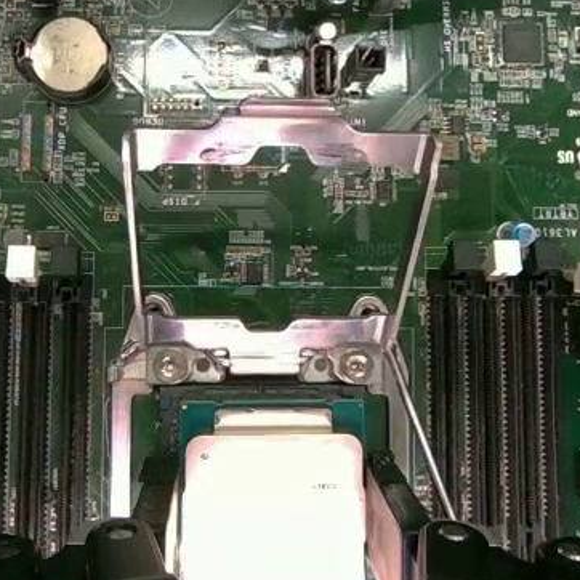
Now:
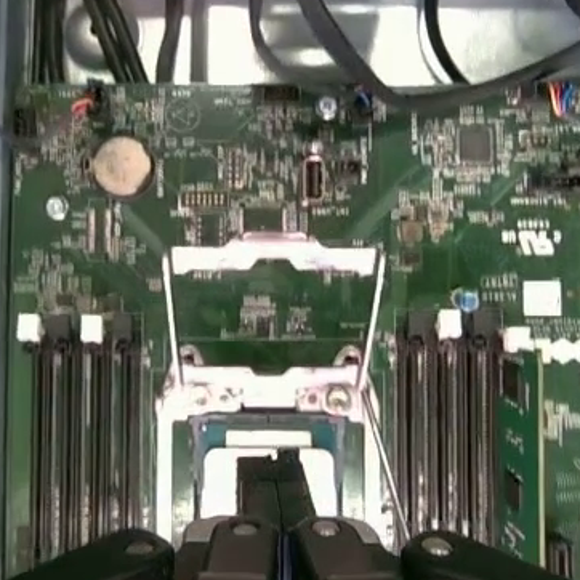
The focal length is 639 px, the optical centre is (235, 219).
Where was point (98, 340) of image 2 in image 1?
[30, 279]
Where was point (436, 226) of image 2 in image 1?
[476, 142]
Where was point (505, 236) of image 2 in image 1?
[561, 156]
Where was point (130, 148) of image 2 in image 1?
[81, 31]
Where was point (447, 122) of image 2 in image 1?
[487, 14]
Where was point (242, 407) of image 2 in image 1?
[228, 376]
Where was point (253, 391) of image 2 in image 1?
[243, 353]
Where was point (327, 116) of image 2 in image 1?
[337, 1]
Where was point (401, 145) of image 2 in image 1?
[430, 40]
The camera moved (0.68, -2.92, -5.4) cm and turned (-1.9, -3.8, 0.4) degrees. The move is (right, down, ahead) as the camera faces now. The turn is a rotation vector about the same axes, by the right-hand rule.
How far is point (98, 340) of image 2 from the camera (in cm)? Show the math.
In image 1: (30, 279)
Lens distortion: small
Without the rotation = (30, 279) rotated by (1.9, 3.8, -0.4) degrees = (77, 258)
Shift in y = 258 - 340 = -82 px
Pixels from centre = 258 - 219 = 39 px
Depth = (focal length * move down - pixels from centre * move ahead) / shift = (639 * (-2.92) - 39 * (-5.4)) / (-82) = (-1865.88 - (-210.6)) / (-82) = -1655.28 / (-82) = 20.2 cm
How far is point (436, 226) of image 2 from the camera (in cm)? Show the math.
In image 1: (476, 142)
Lens distortion: small
Without the rotation = (476, 142) rotated by (1.9, 3.8, -0.4) degrees = (526, 116)
Shift in y = 116 - 226 = -110 px
Pixels from centre = 116 - 219 = -103 px
Depth = (focal length * move down - pixels from centre * move ahead) / shift = (639 * (-2.92) - (-103) * (-5.4)) / (-110) = (-1865.88 - 556.2) / (-110) = -2422.08 / (-110) = 22.0 cm
